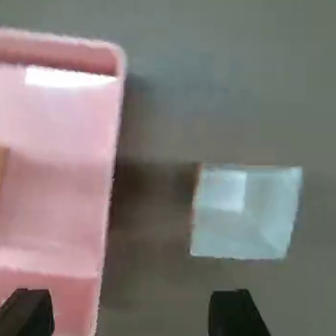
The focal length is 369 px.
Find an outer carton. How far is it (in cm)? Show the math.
Position in the image: (244, 211)
Edge pixels: (191, 208), (297, 215)
Apparent size = √((297 − 191)² + (215 − 208)²) = 106 px
Real size ≈ 7.8 cm
Depth = focal length × real size / apparent size = 369 × 7.8 / 106 = 27.2 cm
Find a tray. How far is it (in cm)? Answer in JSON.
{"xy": [68, 112], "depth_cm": 36.7}
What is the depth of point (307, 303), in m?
0.400
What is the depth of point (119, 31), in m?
0.354
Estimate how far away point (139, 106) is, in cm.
36.7
